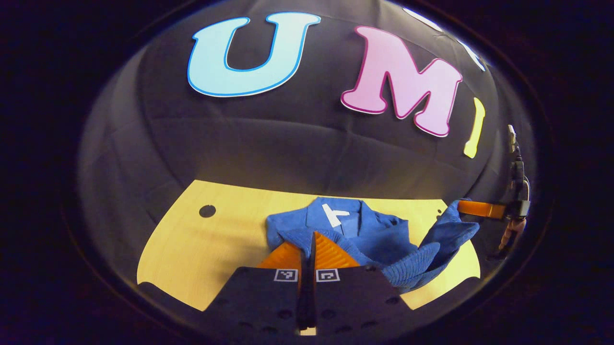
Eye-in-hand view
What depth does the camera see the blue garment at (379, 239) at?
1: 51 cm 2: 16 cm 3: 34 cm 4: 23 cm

3

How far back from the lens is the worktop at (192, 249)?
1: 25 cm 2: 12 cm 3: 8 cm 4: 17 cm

1

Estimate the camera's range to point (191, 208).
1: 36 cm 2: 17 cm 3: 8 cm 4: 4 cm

1

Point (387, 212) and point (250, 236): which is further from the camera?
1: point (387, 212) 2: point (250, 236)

1

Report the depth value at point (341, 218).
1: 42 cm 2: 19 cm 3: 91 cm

1

